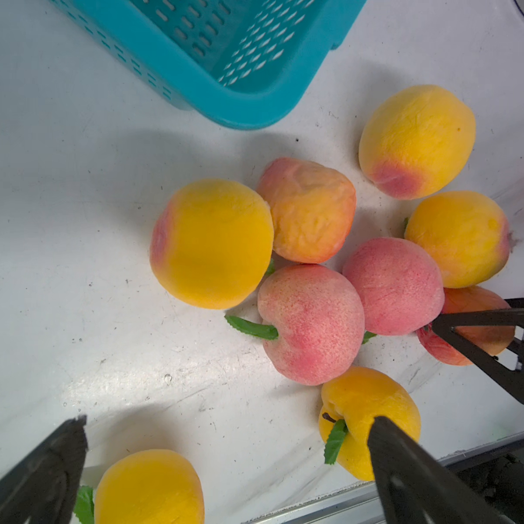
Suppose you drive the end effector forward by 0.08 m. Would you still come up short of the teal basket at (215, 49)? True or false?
true
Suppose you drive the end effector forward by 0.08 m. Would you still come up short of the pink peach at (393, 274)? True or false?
true
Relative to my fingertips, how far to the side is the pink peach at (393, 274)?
5.1 in to the right.
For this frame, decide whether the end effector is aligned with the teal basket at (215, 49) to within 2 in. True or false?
false
